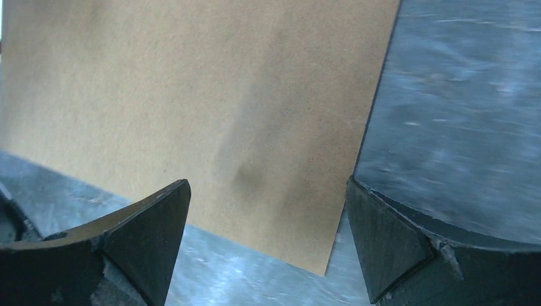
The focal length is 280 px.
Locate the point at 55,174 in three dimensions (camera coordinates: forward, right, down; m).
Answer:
(0.294, -0.230, 0.023)

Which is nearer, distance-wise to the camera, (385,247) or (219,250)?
(385,247)

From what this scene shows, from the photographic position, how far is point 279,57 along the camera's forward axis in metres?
0.165

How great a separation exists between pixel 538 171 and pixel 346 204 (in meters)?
0.083

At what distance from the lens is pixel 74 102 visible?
0.856 feet

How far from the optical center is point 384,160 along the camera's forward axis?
0.143 metres

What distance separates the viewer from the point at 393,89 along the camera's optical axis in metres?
0.138

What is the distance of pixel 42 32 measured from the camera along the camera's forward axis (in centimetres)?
27.9

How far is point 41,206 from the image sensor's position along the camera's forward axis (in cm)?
31.5

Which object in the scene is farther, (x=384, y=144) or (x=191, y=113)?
(x=191, y=113)

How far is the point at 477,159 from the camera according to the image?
0.410 feet

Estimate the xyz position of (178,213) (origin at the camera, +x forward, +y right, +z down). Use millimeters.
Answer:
(130, -43, 28)

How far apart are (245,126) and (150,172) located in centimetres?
9.6

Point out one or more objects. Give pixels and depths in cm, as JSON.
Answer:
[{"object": "brown board", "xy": [191, 108], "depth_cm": 19.1}]

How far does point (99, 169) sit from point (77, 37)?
0.124 metres

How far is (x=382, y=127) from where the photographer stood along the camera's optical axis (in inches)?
5.58

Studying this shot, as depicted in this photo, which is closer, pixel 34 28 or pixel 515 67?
pixel 515 67

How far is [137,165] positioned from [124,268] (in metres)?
0.162
